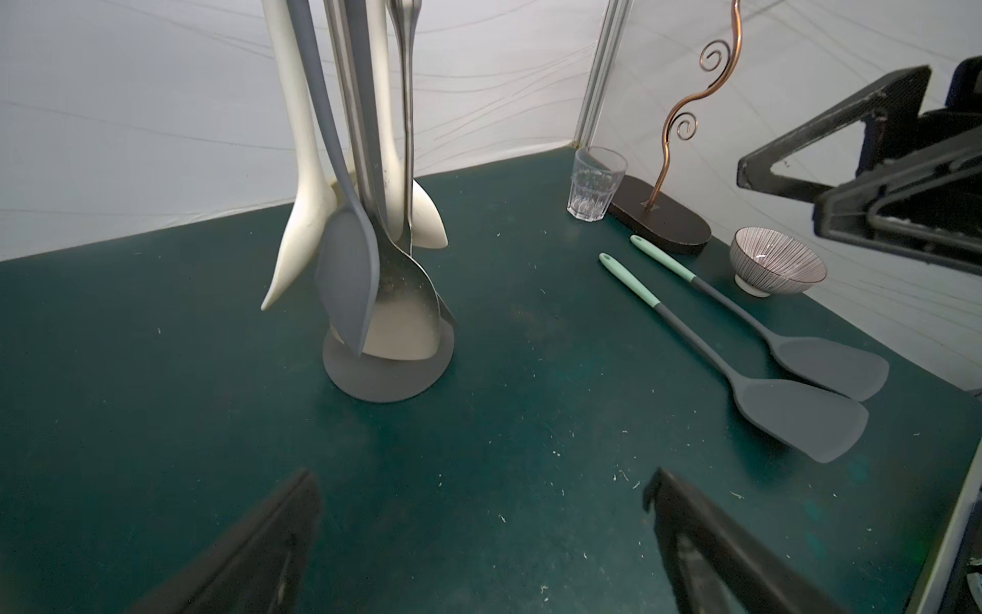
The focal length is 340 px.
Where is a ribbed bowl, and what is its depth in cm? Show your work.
Position in the image: (793, 273)
Edges: (732, 265), (815, 254)
Size in pixels = sqrt((815 - 732)^2 + (265 - 254)^2) = 84 px
Actual size ≈ 11.6 cm
Depth = focal length * actual size / size in pixels = 340 * 11.6 / 84 = 47.0 cm
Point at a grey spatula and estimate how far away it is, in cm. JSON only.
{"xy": [809, 416], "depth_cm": 32.5}
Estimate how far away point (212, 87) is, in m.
0.416
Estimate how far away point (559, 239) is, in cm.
53.4
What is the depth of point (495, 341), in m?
0.391
